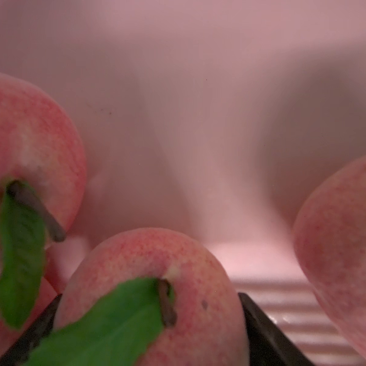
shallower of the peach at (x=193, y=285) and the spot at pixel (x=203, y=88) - the peach at (x=193, y=285)
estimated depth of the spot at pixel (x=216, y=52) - 114 millimeters
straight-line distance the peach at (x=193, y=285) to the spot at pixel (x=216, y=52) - 107 millimeters
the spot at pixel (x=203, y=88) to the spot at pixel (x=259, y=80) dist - 29 millimeters
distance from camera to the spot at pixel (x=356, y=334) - 85 millimeters
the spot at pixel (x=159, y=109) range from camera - 113 millimeters
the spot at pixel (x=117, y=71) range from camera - 108 millimeters
